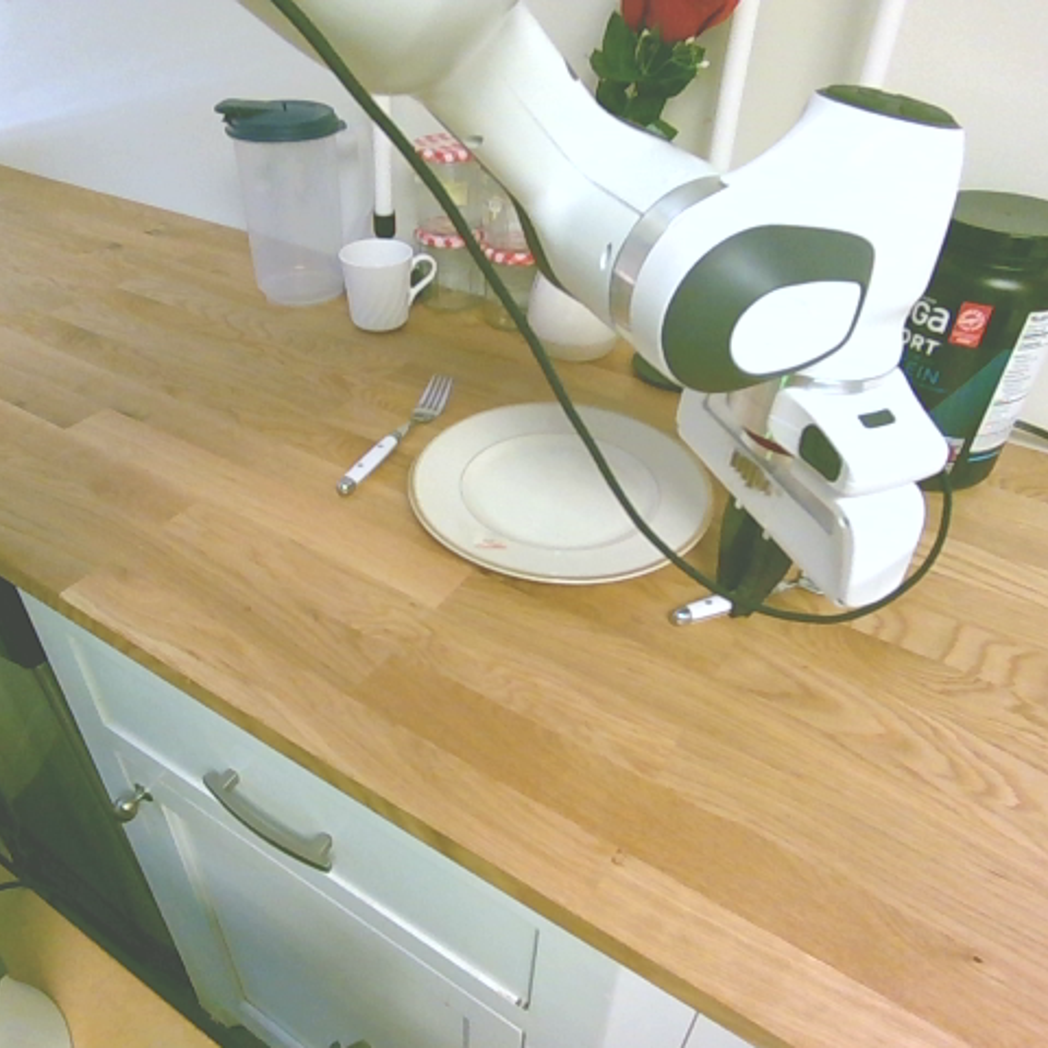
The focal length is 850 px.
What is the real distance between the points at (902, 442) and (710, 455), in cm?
15.1
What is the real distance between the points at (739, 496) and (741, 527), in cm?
2.7
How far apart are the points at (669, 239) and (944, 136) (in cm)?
12.9
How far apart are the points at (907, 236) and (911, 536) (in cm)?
15.9
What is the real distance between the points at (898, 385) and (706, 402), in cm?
13.4
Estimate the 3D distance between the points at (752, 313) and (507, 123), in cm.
14.6
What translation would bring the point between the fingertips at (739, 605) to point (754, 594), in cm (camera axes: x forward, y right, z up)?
-3.5, -0.1, 1.1
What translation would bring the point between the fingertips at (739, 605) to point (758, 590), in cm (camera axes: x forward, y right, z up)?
-3.8, 0.1, 1.4
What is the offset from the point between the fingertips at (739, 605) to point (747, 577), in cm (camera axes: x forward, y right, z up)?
-3.8, -0.7, 2.3
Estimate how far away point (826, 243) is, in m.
0.375
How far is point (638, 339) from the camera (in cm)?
41.2
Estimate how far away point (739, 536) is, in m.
0.585
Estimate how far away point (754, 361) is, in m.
0.393
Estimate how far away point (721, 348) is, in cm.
38.3
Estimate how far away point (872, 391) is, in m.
0.457
